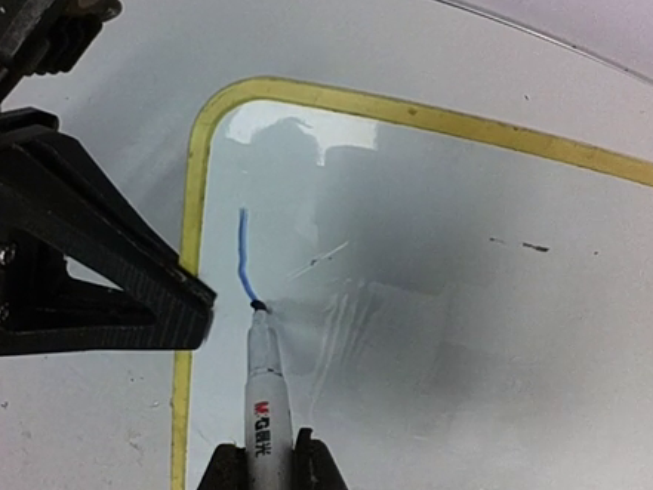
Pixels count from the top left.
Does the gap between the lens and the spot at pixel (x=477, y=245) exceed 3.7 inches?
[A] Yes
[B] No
A
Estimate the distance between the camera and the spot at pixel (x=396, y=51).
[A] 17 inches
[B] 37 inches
A
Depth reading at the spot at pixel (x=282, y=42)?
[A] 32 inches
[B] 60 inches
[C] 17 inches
C
